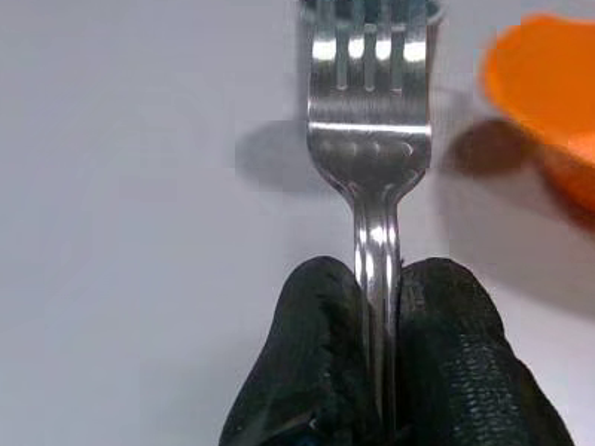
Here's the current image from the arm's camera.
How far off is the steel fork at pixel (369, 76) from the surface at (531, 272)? 16.6 centimetres.
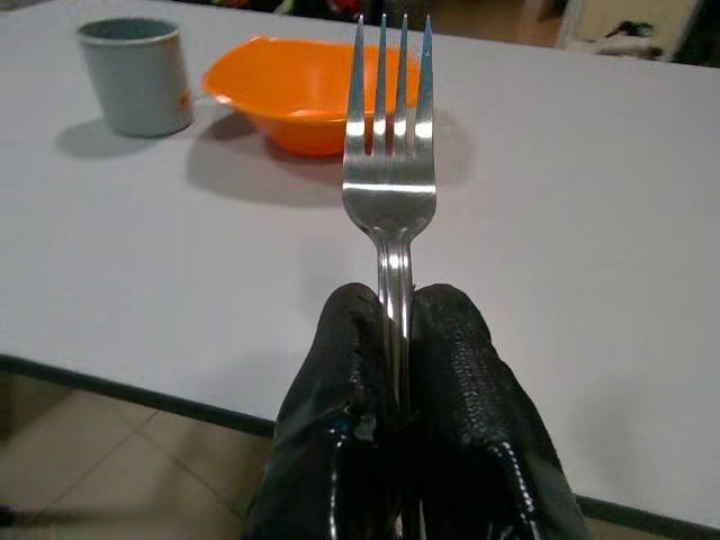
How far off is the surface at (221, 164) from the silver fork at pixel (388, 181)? 26.5 centimetres.
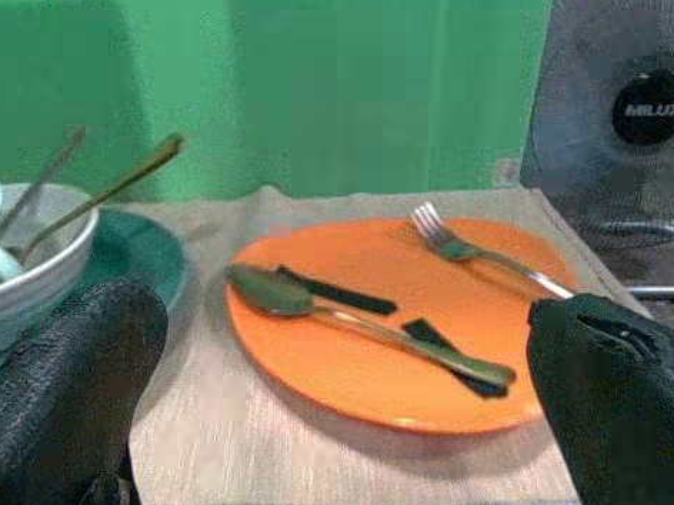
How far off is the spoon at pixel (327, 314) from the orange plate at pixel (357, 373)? 5.7 centimetres.
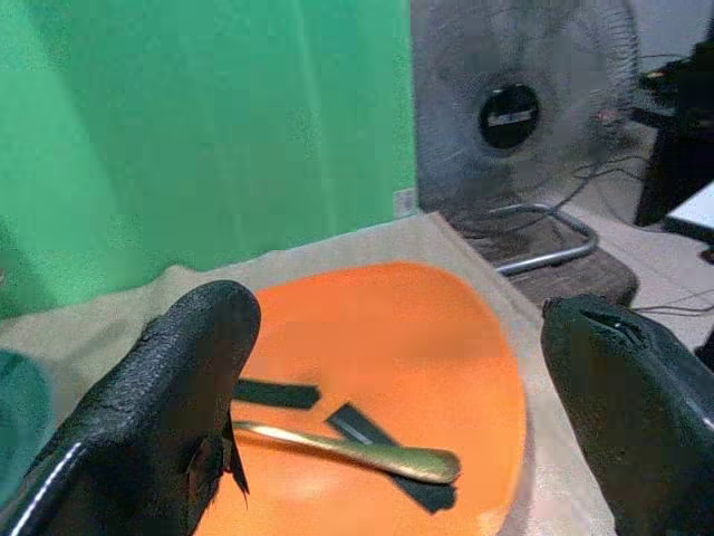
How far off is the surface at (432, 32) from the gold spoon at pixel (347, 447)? 58.2 centimetres.
